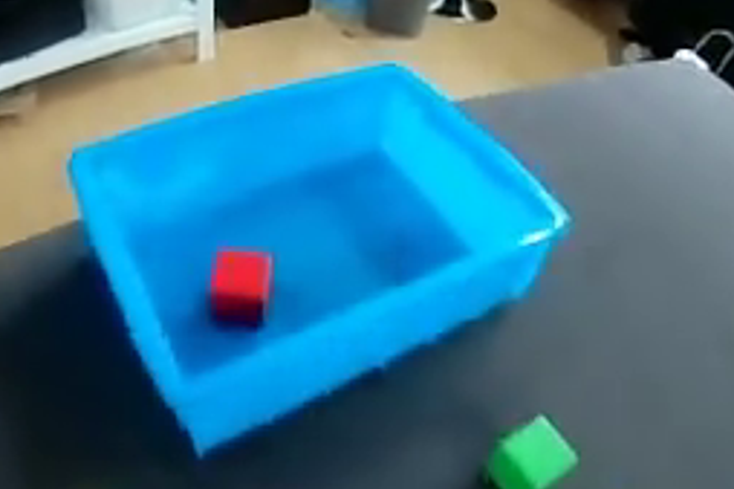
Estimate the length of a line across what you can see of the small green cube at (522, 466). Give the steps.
Physical size ≈ 4.1 cm
Edges: (496, 488), (560, 434)
Size in the image = √((560 - 496)² + (488 - 434)²) = 84 px
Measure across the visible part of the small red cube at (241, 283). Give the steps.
Physical size ≈ 3.8 cm
Edges: (236, 321), (246, 250)
Size in the image = √((246 - 236)² + (321 - 250)²) = 72 px
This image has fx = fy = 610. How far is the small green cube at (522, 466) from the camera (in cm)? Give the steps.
Distance from the camera = focal length × physical size / size in the image = 610 × 4.1 / 84 = 29.8 cm
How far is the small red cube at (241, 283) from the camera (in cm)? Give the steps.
Distance from the camera = focal length × physical size / size in the image = 610 × 3.8 / 72 = 32.2 cm
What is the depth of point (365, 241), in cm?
37.7
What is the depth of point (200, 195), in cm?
36.4
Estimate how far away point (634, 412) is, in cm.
33.3
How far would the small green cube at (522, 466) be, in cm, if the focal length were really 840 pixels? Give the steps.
Distance from the camera = focal length × physical size / size in the image = 840 × 4.1 / 84 = 41.0 cm
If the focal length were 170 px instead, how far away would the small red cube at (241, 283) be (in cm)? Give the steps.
Distance from the camera = focal length × physical size / size in the image = 170 × 3.8 / 72 = 9.0 cm
